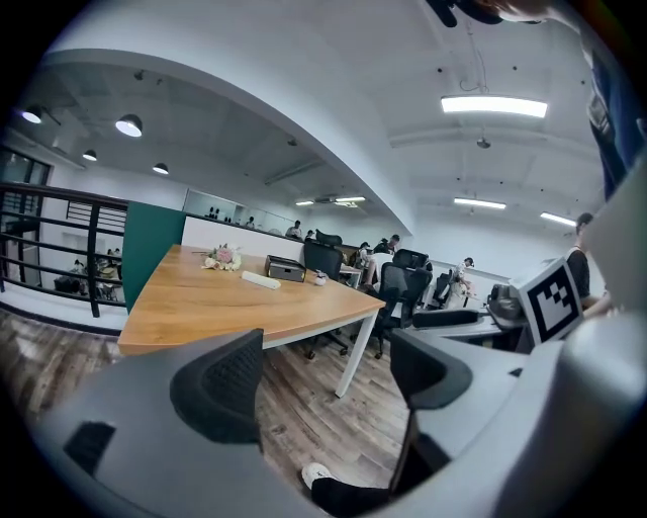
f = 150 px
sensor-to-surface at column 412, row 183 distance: 12.2 feet.
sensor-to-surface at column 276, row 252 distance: 4.5 feet.
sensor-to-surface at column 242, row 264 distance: 2.7 feet.
